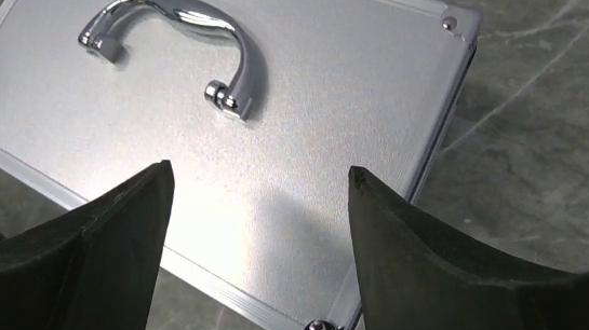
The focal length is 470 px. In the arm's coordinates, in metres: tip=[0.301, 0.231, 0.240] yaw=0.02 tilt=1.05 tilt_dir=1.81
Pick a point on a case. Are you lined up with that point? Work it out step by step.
Case: pixel (147, 8)
Going straight down, the gripper lands at: (318, 177)
Offset right in the picture: about -0.091 m
Offset up in the picture: about 0.091 m
Picture right, in the arm's axes = (cos(yaw), sin(yaw)) = (cos(0.02), sin(0.02)) = (1.000, 0.020)
Picture up, in the arm's axes = (-sin(yaw), cos(yaw)) = (-0.020, 1.000)
Move = offset right * picture right + offset up * picture up = -0.091 * (1.000, 0.020) + 0.091 * (-0.020, 1.000) = (-0.093, 0.089) m
Target = tip + move = (0.301, 0.231) + (-0.093, 0.089) = (0.208, 0.320) m
Distance to move = sqrt((-0.093)^2 + 0.089^2) = 0.129 m
Lined up (within 0.02 m)? 0.129 >= 0.02, so no
